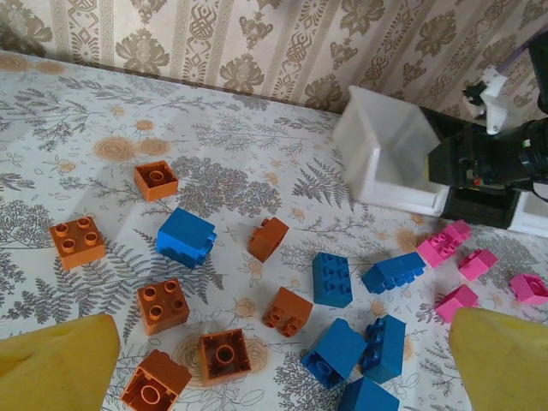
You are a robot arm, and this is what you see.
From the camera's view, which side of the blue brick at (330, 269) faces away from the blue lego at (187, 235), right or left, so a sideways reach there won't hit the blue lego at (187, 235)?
right
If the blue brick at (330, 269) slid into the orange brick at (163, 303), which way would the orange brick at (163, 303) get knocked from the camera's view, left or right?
left
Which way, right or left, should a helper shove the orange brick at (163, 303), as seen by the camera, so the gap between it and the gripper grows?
left
